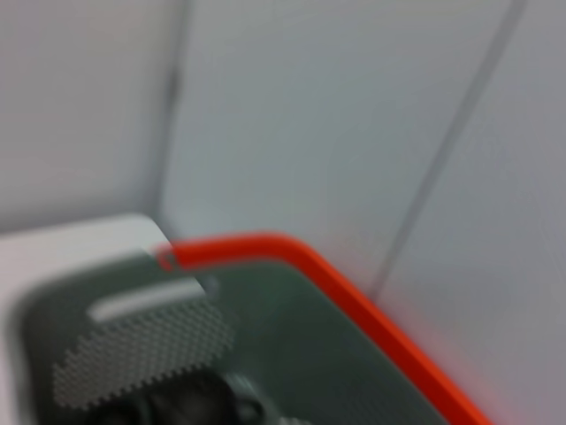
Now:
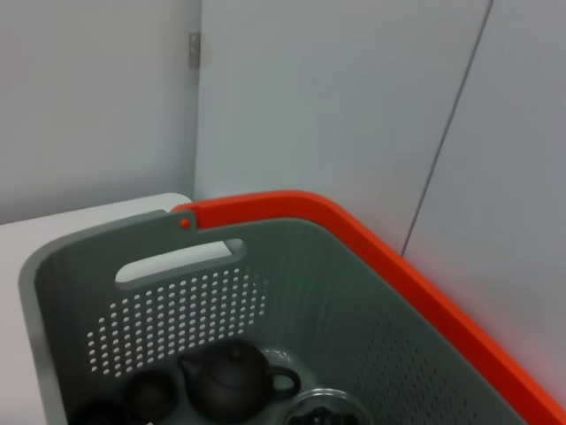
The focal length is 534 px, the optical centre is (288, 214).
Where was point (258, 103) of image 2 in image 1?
[234, 139]
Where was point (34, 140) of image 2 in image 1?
[1, 158]
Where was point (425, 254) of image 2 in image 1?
[392, 302]
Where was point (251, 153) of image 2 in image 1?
[223, 185]
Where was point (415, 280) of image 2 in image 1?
[383, 328]
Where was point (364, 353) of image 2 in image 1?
[329, 391]
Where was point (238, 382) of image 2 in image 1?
[206, 417]
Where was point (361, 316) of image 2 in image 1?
[328, 356]
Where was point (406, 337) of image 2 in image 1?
[371, 380]
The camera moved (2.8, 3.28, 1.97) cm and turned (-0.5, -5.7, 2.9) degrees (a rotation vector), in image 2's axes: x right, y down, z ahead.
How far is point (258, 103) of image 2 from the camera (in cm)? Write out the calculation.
In image 1: (234, 139)
Lens distortion: small
Corrected for the turn = (234, 139) rotated by (0.5, 5.7, -2.9) degrees = (283, 136)
Parallax in y = 136 − 103 = 33 px
Pixels from centre = 136 − 214 = -78 px
Depth = (focal length × move down − pixels from centre × move ahead) ÷ parallax = (534 × 3.28 − (-78) × 1.97) ÷ 33 = (1751.52 − (-153.66)) ÷ 33 = 1905.18 ÷ 33 = 57.7 cm
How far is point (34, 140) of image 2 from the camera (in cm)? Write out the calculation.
In image 1: (1, 158)
Lens distortion: small
Corrected for the turn = (1, 158) rotated by (0.5, 5.7, -2.9) degrees = (64, 169)
Parallax in x = 64 − 34 = 30 px
Pixels from centre = 64 − 288 = -224 px
Depth = (focal length × move right − pixels from centre × move ahead) ÷ parallax = (534 × 2.8 − (-224) × 1.97) ÷ 30 = (1495.2 − (-441.28)) ÷ 30 = 1936.48 ÷ 30 = 64.5 cm
